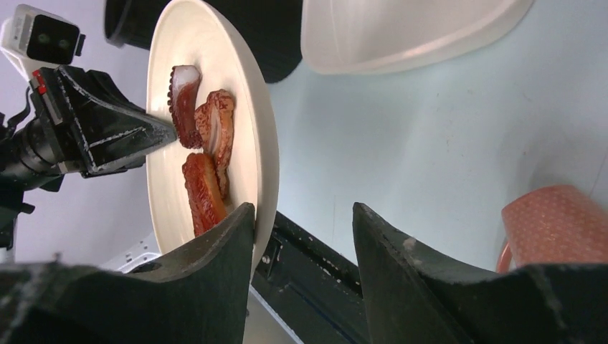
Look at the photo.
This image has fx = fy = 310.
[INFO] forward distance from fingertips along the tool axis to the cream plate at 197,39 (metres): 0.142
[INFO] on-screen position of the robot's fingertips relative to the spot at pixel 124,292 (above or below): above
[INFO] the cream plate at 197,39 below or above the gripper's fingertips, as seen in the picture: above
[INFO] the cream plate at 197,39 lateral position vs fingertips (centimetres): left: 8.2
